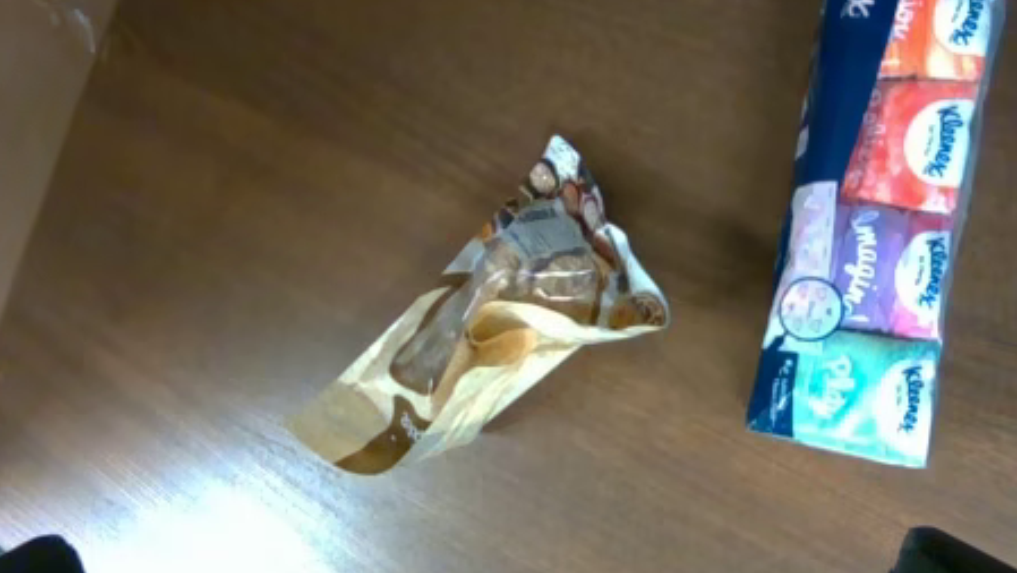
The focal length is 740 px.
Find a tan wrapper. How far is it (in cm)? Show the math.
Pixel: (547, 291)
Edges: (386, 469), (613, 226)
Apparent span = sqrt((613 - 386)**2 + (469 - 226)**2) = 333 px
Real span ~ 17.2 cm
Depth = focal length * real span / apparent span = 740 * 17.2 / 333 = 38.2 cm
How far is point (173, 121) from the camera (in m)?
0.517
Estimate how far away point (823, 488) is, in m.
0.363
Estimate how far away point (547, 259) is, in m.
0.367
